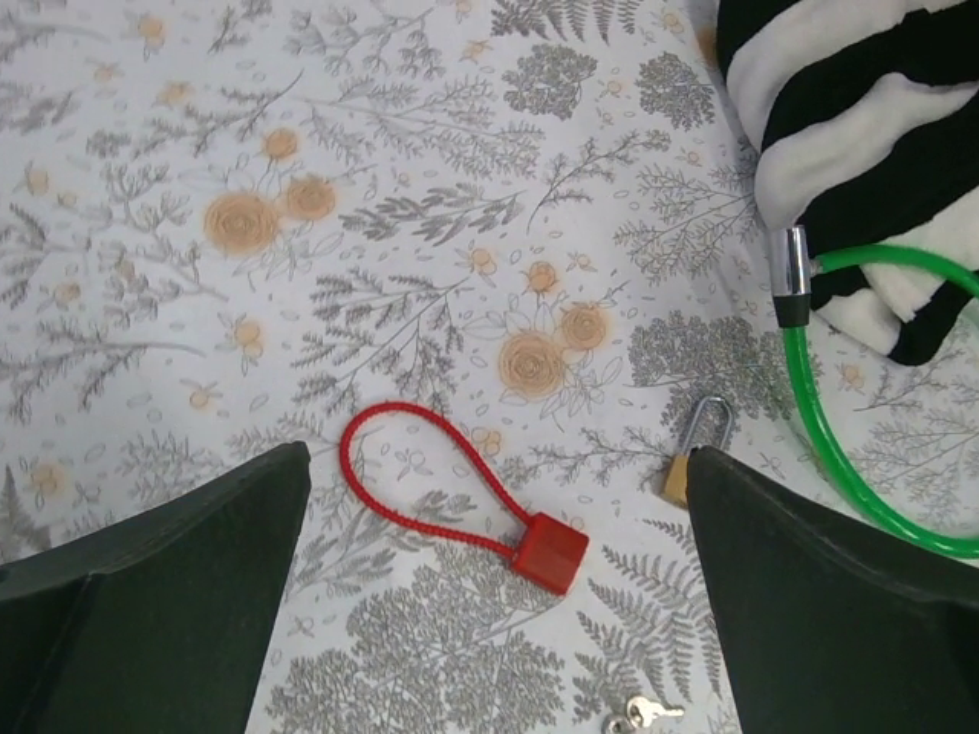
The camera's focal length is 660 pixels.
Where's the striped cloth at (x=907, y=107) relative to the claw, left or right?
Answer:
right
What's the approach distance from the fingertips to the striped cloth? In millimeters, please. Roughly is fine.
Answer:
314
